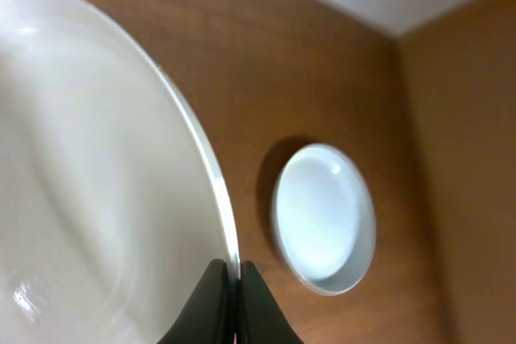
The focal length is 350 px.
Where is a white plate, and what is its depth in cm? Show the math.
Pixel: (323, 212)
Edges: (302, 148), (345, 290)
Span in the image = √((345 − 302)² + (290 − 148)²) = 148 px
Actual span ≈ 18.5 cm
Depth = focal length × actual span ÷ span in the image = 350 × 18.5 ÷ 148 = 43.8 cm
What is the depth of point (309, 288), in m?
0.410
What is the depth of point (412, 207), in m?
0.612
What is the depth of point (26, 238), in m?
0.149
